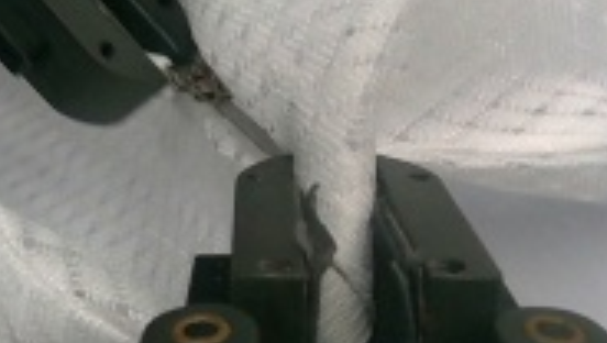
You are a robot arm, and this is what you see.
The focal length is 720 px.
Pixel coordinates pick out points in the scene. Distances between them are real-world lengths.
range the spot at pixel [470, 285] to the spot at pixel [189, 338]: 0.03 m
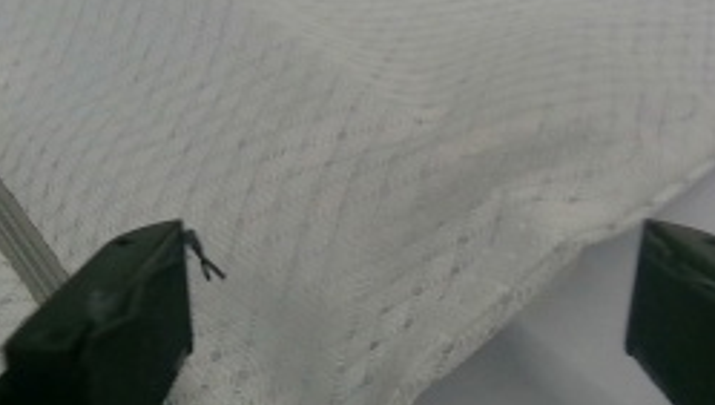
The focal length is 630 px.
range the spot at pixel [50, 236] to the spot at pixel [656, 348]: 0.14 m
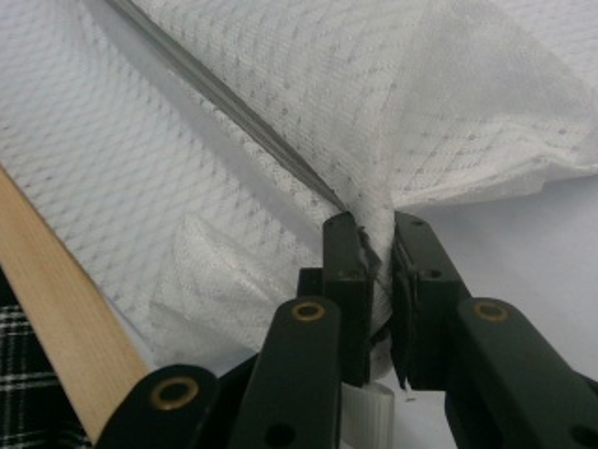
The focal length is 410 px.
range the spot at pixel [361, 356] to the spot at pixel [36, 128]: 0.18 m
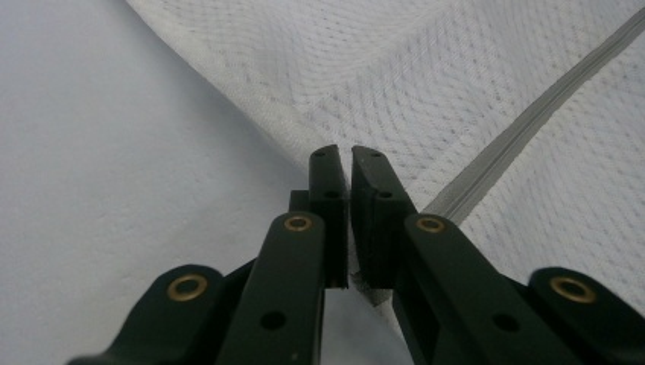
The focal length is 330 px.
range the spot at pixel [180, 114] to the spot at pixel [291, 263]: 0.11 m
